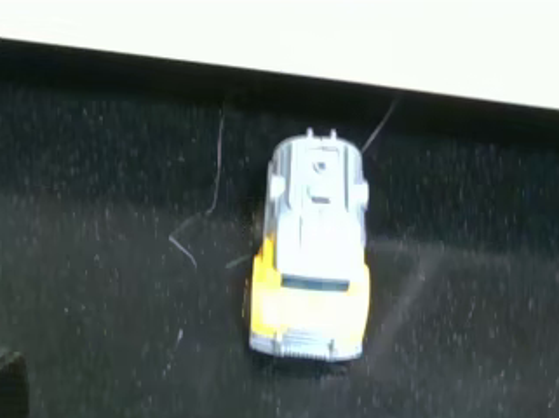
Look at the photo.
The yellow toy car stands 7.1cm high.
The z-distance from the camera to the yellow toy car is 25.1cm.
